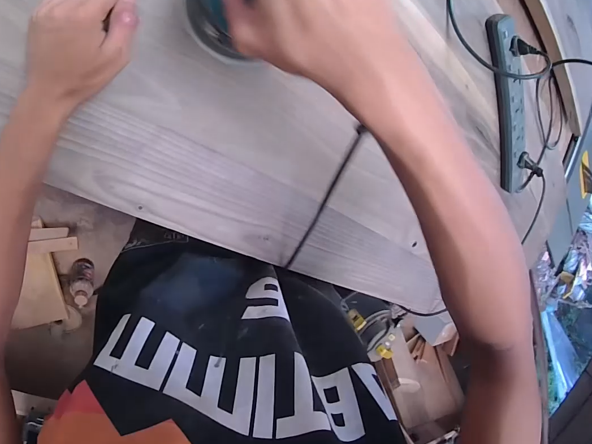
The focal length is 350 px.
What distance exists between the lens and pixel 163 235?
50.1 centimetres

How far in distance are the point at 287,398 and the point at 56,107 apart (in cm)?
29.3

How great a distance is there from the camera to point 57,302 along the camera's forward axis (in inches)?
40.32

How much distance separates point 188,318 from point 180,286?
0.05 m

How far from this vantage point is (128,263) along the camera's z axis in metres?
0.45

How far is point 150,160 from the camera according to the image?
31.8 centimetres

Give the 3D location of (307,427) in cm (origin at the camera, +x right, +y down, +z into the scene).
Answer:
(1.6, 14.5, 21.9)

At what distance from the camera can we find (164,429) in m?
0.18

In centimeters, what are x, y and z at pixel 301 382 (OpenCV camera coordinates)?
(1.0, 12.4, 25.4)

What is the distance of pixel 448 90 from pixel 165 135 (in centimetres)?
39.6

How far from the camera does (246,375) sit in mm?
270

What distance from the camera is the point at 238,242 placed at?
0.41 m

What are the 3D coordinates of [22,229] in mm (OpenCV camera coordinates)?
(-230, 8, 231)

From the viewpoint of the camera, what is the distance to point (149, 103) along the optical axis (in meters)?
0.29

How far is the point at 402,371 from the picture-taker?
2.17 m
